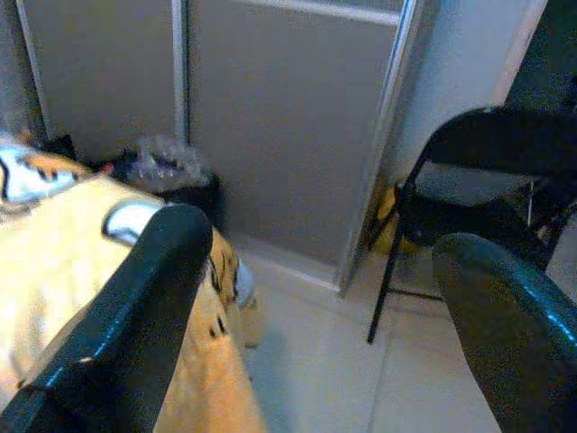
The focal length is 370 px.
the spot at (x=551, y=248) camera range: 35 inches
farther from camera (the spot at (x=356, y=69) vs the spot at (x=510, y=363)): The spot at (x=356, y=69)
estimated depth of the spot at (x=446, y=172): 35 inches
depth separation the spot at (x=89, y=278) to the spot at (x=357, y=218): 29 inches
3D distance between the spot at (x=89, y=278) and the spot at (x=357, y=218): 32 inches
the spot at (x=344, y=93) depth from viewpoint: 36 inches
